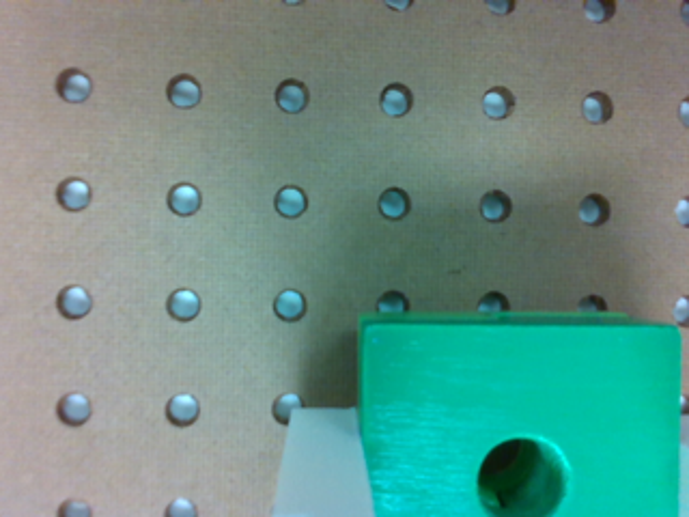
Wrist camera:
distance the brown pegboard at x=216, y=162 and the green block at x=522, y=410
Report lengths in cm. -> 8.9
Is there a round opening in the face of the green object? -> Yes, the green object has a round opening in its face.
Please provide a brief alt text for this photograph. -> A green block with a round hole sits in front of a brown board perforated with rows of holes.
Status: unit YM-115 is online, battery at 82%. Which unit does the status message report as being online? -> YM-115
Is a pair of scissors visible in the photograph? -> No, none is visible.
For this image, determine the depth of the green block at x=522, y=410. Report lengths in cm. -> 12.6
